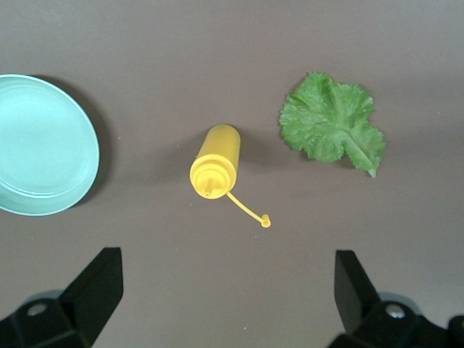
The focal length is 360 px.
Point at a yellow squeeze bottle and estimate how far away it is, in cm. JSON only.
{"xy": [212, 174], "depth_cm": 35.6}
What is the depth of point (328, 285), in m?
0.566
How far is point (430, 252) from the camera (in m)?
0.553
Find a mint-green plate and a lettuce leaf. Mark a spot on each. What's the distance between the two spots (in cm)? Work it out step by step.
Mint-green plate: at (26, 147), depth ~ 49.7 cm
Lettuce leaf: at (323, 120), depth ~ 49.0 cm
Gap in the image plane ~ 40.9 cm
Depth gap = 49.7 - 49.0 = 0.7 cm
Straight-line distance = sqrt(gap in the image plane**2 + depth gap**2) = sqrt(40.9**2 + 0.7**2) = 40.9 cm
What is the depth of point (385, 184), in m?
0.523
